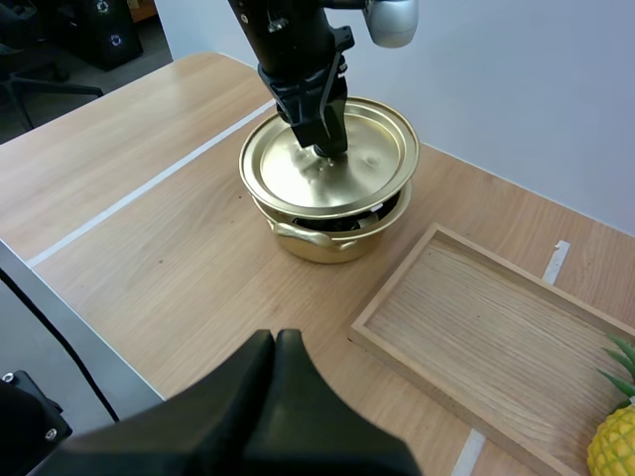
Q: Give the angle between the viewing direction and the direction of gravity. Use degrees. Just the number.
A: 39
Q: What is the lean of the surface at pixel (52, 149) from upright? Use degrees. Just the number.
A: 90
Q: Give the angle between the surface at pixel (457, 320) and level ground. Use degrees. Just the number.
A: 0
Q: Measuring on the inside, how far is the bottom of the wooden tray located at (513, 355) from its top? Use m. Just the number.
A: 0.015
